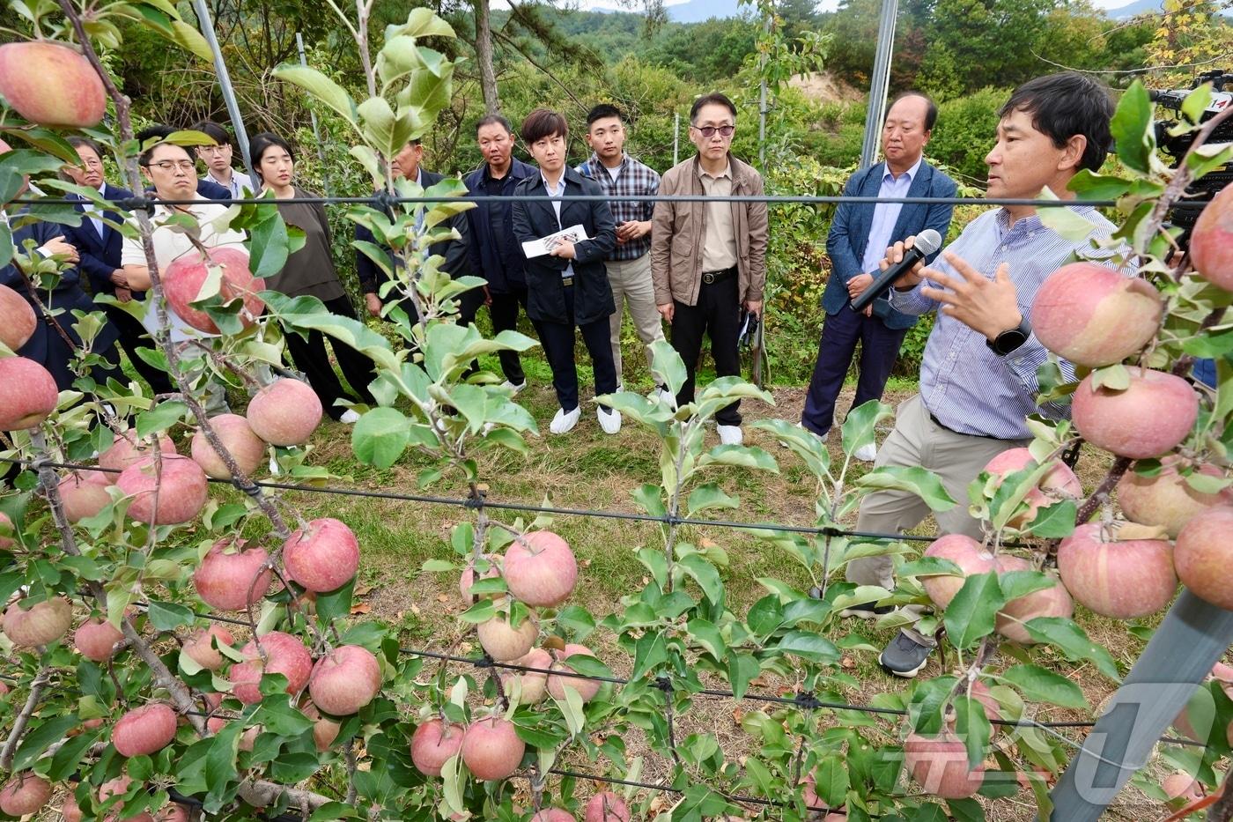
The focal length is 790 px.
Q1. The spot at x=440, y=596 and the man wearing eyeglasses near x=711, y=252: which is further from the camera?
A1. the man wearing eyeglasses near x=711, y=252

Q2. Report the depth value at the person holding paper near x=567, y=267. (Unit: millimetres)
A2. 3907 millimetres

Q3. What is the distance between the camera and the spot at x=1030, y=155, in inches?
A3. 73.9 inches

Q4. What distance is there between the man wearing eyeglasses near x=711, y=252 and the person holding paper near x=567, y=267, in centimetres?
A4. 71.0 centimetres

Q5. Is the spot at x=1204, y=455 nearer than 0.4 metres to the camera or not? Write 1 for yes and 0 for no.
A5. 0

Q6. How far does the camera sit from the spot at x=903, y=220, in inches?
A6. 128.9 inches

